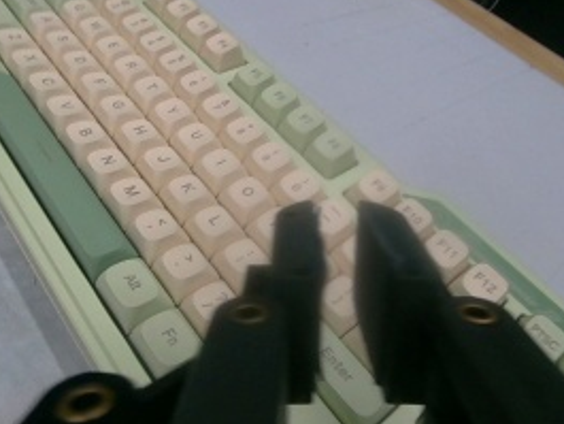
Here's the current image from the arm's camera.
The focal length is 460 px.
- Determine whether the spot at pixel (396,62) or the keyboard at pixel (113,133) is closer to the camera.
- The keyboard at pixel (113,133).
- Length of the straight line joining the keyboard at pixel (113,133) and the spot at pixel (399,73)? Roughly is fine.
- 212 mm.
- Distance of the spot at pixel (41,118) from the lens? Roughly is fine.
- 202 mm.
